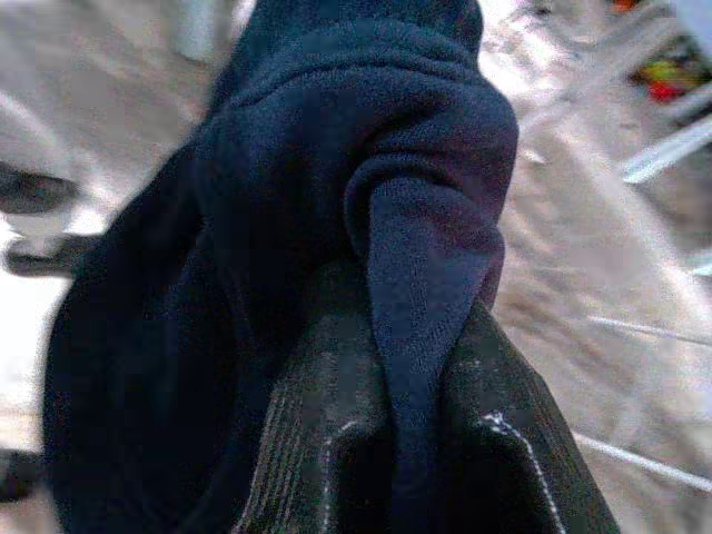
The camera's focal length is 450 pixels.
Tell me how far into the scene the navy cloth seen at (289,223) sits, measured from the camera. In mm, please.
83 mm

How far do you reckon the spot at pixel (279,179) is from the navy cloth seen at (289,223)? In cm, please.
0.8 cm

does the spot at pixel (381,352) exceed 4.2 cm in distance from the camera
yes

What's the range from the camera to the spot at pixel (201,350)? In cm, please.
10.4 cm

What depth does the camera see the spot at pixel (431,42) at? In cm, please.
7.9 cm

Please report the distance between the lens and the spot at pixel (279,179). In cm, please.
7.9 cm

